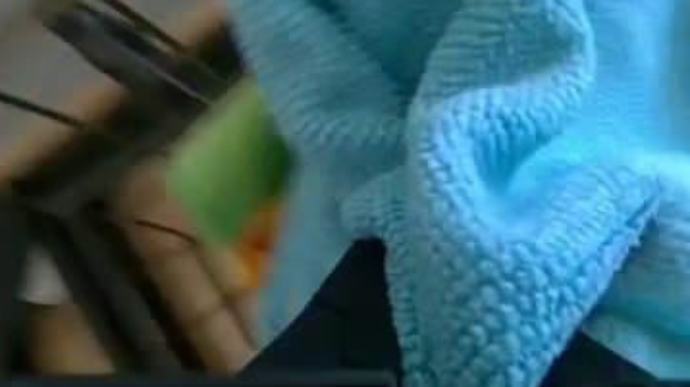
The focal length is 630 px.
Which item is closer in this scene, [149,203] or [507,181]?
[507,181]

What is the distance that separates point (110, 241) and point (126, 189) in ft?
0.06

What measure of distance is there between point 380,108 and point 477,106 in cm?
2.3

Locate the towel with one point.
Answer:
(604, 126)

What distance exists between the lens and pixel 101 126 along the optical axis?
217mm

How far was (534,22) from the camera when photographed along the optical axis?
89 mm

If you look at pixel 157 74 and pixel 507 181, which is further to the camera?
pixel 157 74

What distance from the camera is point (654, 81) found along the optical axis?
0.394 ft

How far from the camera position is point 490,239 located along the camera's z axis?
2.87 inches

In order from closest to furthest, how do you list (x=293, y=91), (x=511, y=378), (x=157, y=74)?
(x=511, y=378)
(x=293, y=91)
(x=157, y=74)

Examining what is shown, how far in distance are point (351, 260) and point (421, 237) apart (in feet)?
0.05

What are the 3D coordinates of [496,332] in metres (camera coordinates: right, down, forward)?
(0.016, 0.015, 0.068)

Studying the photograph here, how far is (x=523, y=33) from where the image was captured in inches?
3.50

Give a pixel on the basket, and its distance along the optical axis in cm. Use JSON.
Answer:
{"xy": [101, 181], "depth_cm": 21.9}

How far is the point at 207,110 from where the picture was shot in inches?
8.37

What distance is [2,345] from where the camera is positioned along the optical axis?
8.71 inches

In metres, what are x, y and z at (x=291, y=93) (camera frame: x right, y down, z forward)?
(-0.009, -0.017, 0.106)

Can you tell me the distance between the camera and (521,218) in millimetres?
80

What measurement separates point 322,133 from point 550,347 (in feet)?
0.17
